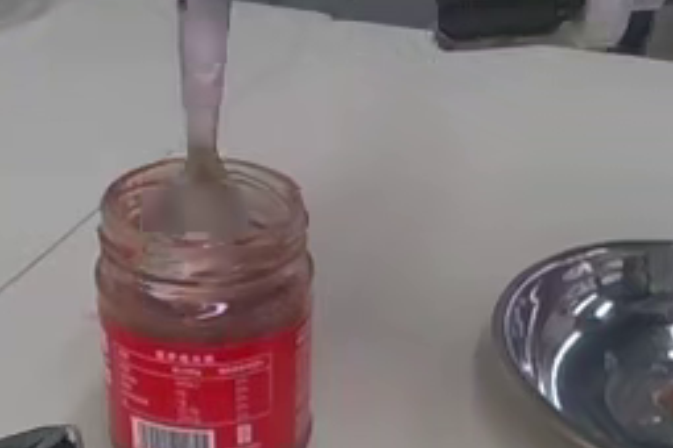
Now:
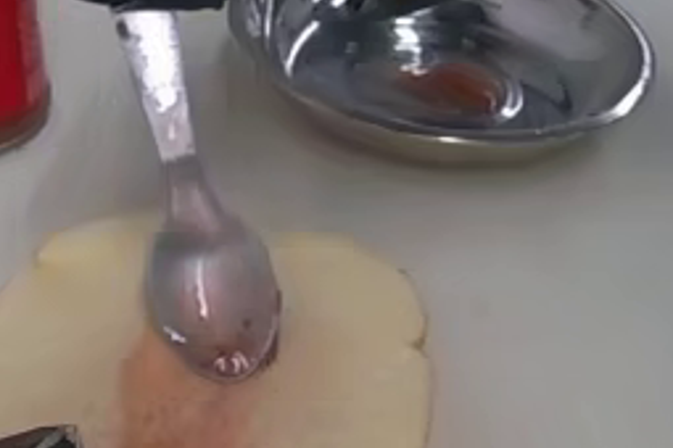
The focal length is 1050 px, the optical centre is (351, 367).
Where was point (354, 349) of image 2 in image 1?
out of view
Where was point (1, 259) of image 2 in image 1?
out of view
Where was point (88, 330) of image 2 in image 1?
out of view
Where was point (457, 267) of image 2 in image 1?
out of view
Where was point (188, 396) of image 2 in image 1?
out of view
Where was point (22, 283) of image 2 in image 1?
out of view
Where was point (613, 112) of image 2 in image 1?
out of view
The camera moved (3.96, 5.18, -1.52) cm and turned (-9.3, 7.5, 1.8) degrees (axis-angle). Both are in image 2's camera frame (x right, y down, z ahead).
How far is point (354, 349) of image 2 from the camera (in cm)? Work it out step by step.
Same point in image 1: out of view, so can't triangulate
Depth by eye ≈ 23.8 cm
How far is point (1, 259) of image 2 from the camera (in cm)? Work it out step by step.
Same point in image 1: out of view, so can't triangulate
Depth by eye ≈ 27.3 cm
